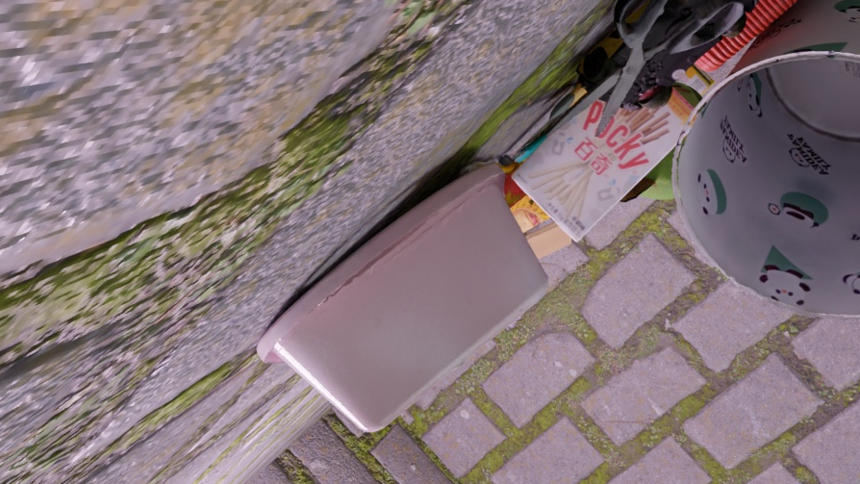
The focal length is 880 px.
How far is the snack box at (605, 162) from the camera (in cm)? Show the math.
Opposite edges: (549, 215), (681, 91)
True size ≈ 15.8 cm
Size in pixels = sqrt((681 - 549)^2 + (215 - 91)^2) = 181 px
Distance = focal length * true size / size in pixels = 880 * 15.8 / 181 = 76.8 cm
